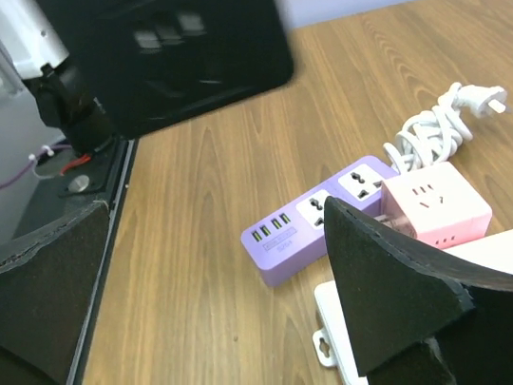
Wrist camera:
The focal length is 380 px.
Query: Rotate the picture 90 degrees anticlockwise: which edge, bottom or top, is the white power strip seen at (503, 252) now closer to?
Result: top
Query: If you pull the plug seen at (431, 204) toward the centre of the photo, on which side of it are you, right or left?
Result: left
